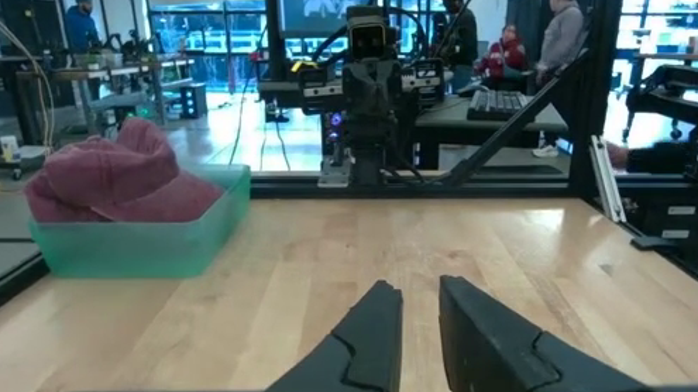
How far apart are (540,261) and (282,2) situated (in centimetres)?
89.9

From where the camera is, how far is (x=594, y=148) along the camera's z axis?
701 mm

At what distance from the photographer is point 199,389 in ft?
1.106

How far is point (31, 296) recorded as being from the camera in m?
0.475

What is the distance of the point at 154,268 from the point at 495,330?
1.624 ft

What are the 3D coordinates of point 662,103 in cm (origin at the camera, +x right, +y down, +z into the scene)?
(51.0, -15.1, 71.6)

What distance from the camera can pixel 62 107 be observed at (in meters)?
4.367

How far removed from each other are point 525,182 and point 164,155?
22.78 inches

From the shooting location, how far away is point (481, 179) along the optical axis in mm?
786

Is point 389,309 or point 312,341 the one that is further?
point 312,341

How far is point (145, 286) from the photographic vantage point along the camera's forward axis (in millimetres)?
488

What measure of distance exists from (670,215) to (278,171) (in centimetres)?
68.6

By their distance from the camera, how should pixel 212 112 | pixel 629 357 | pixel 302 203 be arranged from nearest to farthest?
1. pixel 629 357
2. pixel 302 203
3. pixel 212 112

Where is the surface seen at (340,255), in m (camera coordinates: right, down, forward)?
(-0.009, 0.072, 0.548)

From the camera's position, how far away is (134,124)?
0.609m

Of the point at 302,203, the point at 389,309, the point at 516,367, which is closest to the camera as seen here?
the point at 516,367

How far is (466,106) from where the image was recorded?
4.144ft

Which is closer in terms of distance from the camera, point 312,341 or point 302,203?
point 312,341

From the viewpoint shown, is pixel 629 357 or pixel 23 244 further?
pixel 23 244

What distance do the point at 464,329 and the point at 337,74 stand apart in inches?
21.53

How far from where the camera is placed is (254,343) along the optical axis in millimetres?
390

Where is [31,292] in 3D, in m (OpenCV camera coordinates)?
(-0.326, 0.100, 0.481)

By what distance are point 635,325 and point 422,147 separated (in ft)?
2.632
